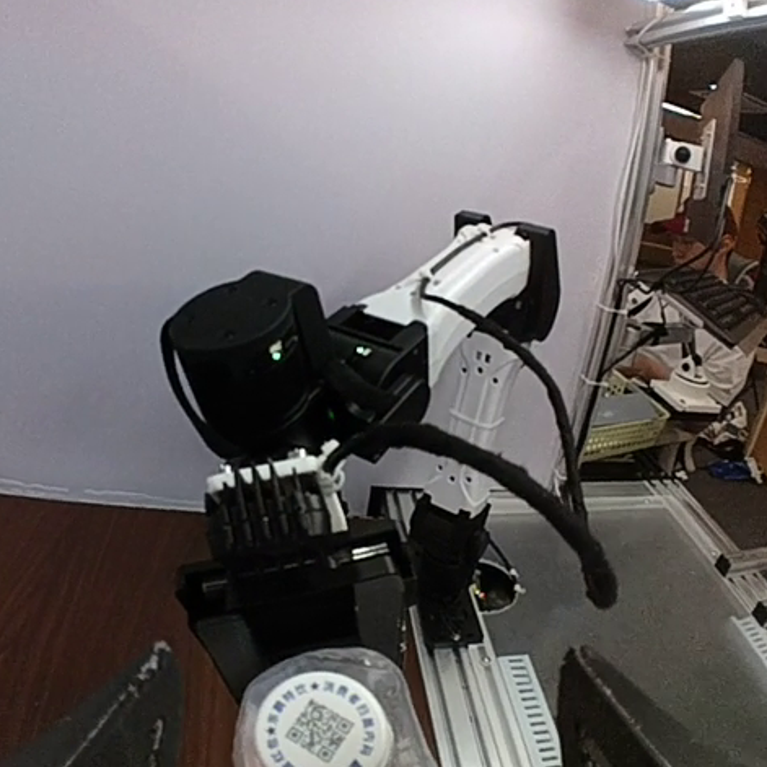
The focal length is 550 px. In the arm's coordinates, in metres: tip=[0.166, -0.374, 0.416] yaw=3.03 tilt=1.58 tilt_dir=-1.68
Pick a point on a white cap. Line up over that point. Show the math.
White cap: at (319, 720)
Spot straight below the gripper: (365, 719)
Gap right in the image ≈ -0.009 m
Gap up in the image ≈ 0.000 m
Image right, in the arm's axes = (cos(yaw), sin(yaw)) = (cos(3.03), sin(3.03)) = (-0.994, 0.111)
Image up, in the arm's axes = (-sin(yaw), cos(yaw)) = (-0.111, -0.994)
Move = gap right × image right + gap up × image up = -0.009 × (-0.994, 0.111) + 0.000 × (-0.111, -0.994) = (0.009, -0.001) m
Target = tip + move = (0.166, -0.374) + (0.009, -0.001) = (0.175, -0.375) m
Length of the move = √(0.009² + (-0.001)²) = 0.009 m
Lined up to begin with (within 0.02 m)? 0.009 < 0.02, so yes
